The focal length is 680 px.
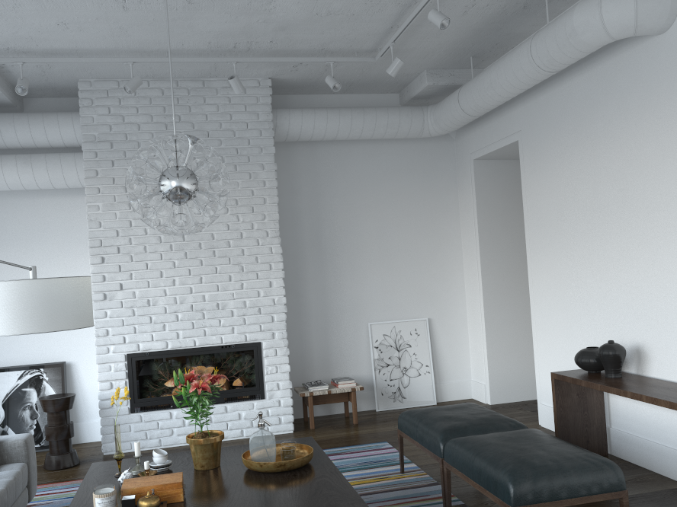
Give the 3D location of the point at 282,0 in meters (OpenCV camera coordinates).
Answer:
(-0.37, -1.66, 4.47)

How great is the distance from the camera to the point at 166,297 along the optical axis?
19.3 feet

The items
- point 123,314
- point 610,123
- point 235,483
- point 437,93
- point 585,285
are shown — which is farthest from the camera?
point 437,93

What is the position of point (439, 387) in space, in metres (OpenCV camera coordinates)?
(1.05, 1.39, 6.99)

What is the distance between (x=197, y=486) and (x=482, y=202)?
4369mm

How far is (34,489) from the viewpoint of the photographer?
4.16m

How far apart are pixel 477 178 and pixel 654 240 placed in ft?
8.83

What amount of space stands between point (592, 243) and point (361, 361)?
9.15ft

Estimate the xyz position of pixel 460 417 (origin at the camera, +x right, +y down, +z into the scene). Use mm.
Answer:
(743, 1005, 4124)

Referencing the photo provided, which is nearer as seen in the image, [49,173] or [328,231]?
[49,173]

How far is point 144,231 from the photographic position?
230 inches

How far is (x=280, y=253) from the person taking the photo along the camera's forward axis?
6.11 m

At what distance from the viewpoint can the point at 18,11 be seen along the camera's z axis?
433cm

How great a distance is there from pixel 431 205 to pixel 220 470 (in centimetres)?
419

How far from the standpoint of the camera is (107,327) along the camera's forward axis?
5759 millimetres

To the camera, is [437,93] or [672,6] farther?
[437,93]

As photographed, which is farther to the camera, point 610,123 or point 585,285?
point 585,285

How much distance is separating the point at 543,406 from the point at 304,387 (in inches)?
86.2

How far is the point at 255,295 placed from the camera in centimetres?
603

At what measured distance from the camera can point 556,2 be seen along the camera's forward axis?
4860 mm

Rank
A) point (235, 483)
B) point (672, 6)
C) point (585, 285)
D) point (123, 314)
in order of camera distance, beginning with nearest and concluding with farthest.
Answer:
point (235, 483), point (672, 6), point (585, 285), point (123, 314)

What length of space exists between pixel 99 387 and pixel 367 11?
147 inches
